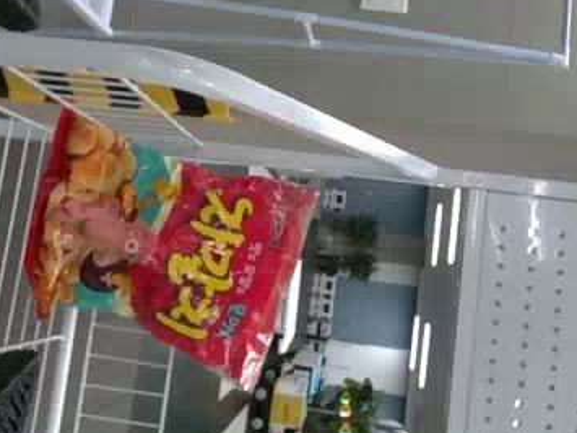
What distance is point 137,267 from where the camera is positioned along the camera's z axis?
0.496m

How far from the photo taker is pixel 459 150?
1.770m

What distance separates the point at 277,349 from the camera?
4.892 meters

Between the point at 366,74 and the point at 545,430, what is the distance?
1196 mm

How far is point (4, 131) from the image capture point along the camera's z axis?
608 mm

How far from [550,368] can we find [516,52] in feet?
3.166

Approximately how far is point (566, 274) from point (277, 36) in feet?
4.016

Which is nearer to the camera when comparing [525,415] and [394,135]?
[525,415]

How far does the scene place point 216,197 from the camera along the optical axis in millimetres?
517

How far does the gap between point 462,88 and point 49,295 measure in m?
1.291

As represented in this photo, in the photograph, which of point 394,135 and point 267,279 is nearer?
point 267,279

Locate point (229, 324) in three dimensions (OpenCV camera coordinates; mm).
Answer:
(-46, 85, 512)

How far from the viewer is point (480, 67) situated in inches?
61.76

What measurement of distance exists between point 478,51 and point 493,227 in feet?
3.155

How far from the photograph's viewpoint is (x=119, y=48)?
0.329 m

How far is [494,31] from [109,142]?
1313 mm

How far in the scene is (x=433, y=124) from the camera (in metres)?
1.569

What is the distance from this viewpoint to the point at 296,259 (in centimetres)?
54.2

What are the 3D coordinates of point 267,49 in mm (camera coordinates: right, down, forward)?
(-54, -432, 1636)

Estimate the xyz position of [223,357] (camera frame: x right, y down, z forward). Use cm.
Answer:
(-5.2, 11.3, 51.9)

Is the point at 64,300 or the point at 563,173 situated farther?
the point at 563,173
